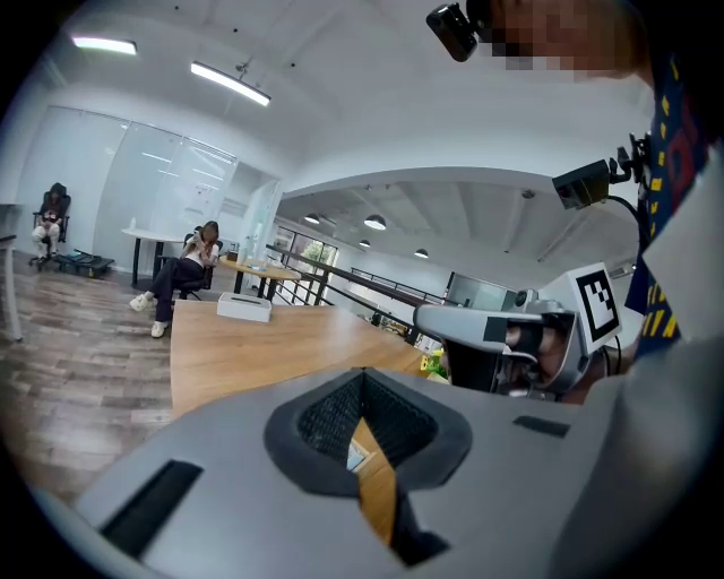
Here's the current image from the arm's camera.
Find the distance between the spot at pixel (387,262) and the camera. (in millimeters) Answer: 6713 millimeters or so.
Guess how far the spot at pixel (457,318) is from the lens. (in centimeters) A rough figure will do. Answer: Depth: 13 centimeters.
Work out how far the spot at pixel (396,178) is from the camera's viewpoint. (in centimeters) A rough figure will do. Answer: That's 164 centimeters.
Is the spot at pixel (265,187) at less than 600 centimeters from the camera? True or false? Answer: true
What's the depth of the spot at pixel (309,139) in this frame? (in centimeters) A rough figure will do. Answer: The camera is 274 centimeters from the spot at pixel (309,139).
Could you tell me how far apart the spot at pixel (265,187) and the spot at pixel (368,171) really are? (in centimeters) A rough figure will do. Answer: Approximately 247 centimeters.
